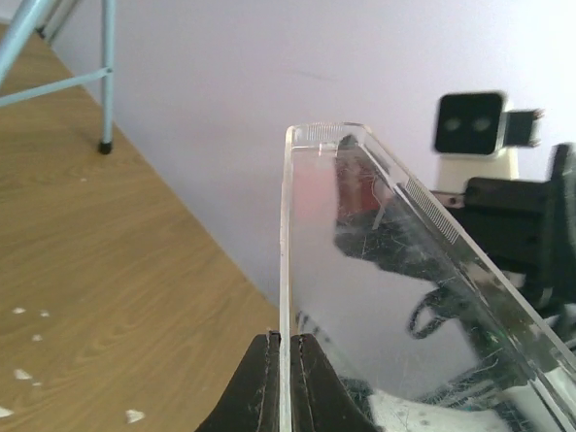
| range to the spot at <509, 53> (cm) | 54 |
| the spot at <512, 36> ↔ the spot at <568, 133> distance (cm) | 16 |
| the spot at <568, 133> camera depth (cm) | 55 |
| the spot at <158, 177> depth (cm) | 67 |
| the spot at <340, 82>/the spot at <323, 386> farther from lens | spot at <340, 82> |
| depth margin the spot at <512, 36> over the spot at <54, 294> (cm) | 15 |
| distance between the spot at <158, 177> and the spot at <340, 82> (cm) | 35 |
